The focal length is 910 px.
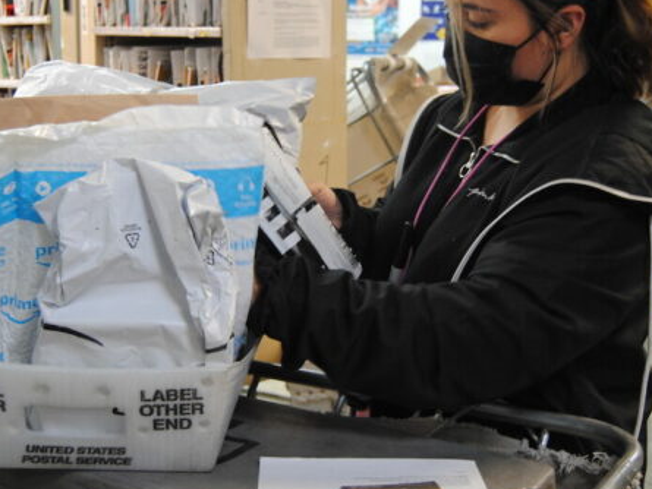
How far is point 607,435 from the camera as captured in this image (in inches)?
40.6

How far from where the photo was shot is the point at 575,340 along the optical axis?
3.39ft

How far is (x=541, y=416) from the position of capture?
1076mm

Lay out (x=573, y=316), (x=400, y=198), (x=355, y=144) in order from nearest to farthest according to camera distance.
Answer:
(x=573, y=316) → (x=400, y=198) → (x=355, y=144)

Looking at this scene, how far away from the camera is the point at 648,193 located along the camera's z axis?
1.06 metres

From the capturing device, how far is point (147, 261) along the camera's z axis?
81 cm

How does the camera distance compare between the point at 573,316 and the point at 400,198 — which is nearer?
the point at 573,316

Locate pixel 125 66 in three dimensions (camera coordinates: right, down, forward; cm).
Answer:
(-78, -69, 347)

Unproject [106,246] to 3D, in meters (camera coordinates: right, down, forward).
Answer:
(-0.20, 0.00, 0.81)

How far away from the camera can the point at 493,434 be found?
1.03 metres

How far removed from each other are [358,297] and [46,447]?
0.35 m

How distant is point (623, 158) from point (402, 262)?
0.37 meters

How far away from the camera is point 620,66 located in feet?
3.93

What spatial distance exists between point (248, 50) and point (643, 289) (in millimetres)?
2289

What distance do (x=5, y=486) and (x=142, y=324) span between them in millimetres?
282

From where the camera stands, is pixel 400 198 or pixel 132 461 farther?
pixel 400 198

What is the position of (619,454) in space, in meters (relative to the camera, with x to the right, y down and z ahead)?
(0.32, 0.23, 1.02)

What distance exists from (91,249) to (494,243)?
473 mm

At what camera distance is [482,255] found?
41.5 inches

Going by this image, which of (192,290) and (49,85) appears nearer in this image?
(192,290)

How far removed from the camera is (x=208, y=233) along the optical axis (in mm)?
819

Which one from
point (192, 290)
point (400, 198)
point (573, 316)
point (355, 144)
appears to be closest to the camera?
point (192, 290)

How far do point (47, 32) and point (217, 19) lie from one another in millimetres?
741
